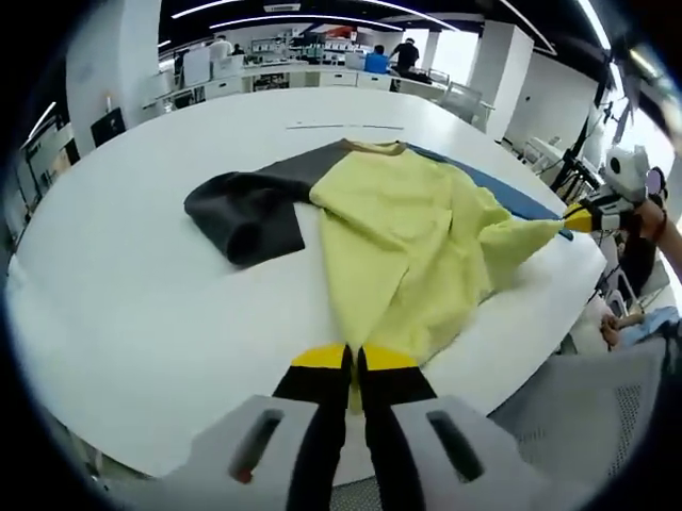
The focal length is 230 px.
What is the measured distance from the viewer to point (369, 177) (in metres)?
0.315

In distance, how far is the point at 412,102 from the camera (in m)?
0.833

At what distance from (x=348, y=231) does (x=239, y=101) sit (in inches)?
31.83

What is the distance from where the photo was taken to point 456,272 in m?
0.202

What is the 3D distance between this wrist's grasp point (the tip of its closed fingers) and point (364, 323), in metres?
0.022

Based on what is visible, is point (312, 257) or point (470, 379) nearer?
point (470, 379)

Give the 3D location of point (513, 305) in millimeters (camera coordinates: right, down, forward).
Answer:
(188, 62, 207)

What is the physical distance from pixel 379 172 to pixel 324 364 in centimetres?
29.6

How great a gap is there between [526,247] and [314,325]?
236 millimetres

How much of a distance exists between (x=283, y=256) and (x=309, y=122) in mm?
408

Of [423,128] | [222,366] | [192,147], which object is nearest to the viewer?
[222,366]

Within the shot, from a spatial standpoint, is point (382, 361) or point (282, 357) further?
point (282, 357)

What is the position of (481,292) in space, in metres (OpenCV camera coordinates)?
(0.132, 0.042, 0.199)

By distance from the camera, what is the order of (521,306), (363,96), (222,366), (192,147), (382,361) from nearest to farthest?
(382,361) → (222,366) → (521,306) → (192,147) → (363,96)

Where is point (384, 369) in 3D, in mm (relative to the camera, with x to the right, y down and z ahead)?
(14, 50, 85)

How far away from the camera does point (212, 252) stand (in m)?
0.209

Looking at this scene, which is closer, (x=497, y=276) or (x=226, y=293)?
(x=226, y=293)

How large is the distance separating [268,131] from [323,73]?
79.04 inches

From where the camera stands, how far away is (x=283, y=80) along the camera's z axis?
11.331ft

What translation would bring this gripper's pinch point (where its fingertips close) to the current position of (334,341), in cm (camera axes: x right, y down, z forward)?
(-1.1, 2.1, 4.5)

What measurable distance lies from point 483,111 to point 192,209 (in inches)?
155.30

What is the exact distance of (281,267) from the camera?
209 millimetres

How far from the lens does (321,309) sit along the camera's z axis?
7.34 inches

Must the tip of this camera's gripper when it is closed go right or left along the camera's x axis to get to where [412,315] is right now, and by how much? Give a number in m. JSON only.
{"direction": "right", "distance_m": 0.049}

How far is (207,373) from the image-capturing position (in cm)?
13.3

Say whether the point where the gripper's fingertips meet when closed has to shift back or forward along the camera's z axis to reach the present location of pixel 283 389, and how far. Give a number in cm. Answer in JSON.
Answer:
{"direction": "back", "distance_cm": 5.3}

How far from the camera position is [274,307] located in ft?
0.596
